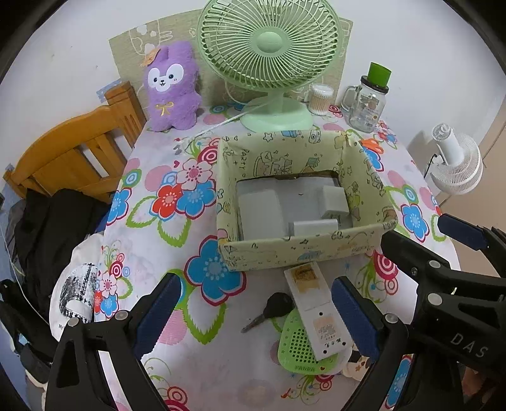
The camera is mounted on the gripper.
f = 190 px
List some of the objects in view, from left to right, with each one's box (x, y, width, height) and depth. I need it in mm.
- purple plush toy: [145, 41, 57, 91]; 304 mm
- white box: [238, 189, 48, 51]; 248 mm
- black car key: [241, 292, 53, 41]; 228 mm
- green perforated plastic coaster: [278, 309, 60, 66]; 180 mm
- white box: [284, 262, 69, 99]; 173 mm
- white box: [290, 219, 49, 17]; 220 mm
- cotton swab container: [308, 84, 26, 32]; 385 mm
- white box: [318, 186, 31, 39]; 266 mm
- glass mug with lid: [342, 63, 49, 70]; 345 mm

